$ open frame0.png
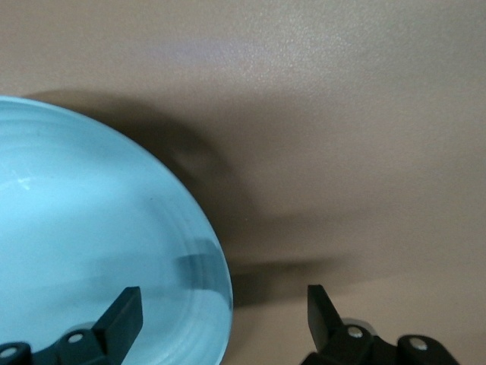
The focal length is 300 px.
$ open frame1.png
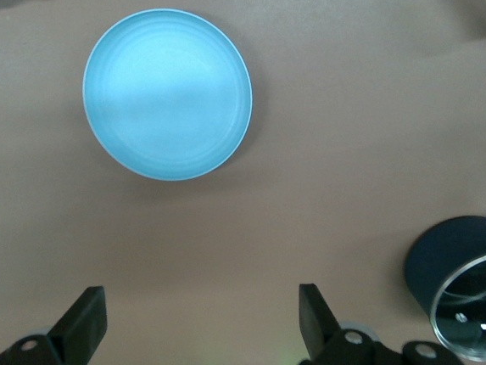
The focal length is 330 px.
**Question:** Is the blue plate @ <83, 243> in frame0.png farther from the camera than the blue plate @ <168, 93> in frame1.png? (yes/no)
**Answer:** no

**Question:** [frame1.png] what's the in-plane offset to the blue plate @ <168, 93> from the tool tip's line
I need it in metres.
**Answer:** left by 0.057 meters; up by 0.124 meters

